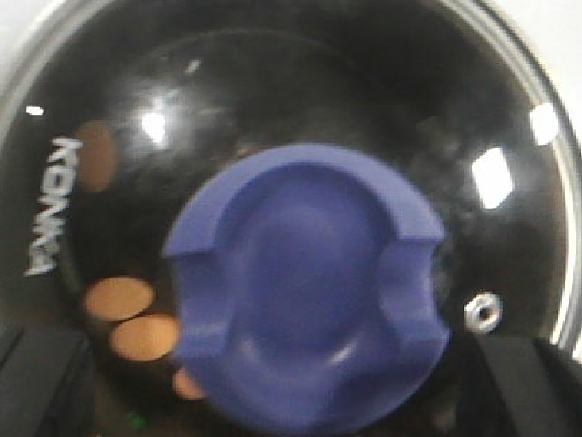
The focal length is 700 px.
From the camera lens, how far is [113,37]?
19.5cm

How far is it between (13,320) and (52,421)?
11.0cm

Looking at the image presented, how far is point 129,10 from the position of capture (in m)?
0.184

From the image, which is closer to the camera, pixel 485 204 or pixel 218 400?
pixel 218 400

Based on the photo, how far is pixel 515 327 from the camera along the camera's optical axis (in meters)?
0.227

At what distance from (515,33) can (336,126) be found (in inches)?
3.56

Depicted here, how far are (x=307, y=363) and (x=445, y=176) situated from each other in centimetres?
13.3

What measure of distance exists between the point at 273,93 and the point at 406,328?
0.463 ft

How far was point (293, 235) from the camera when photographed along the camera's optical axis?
5.51 inches

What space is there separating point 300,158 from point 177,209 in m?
0.136

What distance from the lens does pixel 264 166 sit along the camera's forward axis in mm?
134

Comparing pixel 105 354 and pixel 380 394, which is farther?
pixel 105 354

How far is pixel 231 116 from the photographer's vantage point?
0.262 meters

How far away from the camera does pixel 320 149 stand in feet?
0.450

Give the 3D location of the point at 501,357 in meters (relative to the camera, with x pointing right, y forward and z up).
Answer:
(0.032, 0.108, -0.021)

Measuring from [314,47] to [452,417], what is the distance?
0.135 m

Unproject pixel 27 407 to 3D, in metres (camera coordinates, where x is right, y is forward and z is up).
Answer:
(-0.034, 0.091, -0.025)

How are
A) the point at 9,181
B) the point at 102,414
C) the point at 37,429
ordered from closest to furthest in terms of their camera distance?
the point at 37,429
the point at 9,181
the point at 102,414

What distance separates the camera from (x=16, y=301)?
7.86 inches

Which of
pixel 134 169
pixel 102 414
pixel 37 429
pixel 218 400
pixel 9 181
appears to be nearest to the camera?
pixel 37 429

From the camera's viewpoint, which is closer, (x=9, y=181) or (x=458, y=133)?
(x=9, y=181)

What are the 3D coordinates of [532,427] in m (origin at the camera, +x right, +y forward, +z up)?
(0.032, 0.093, -0.027)

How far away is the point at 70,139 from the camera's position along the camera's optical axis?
234mm
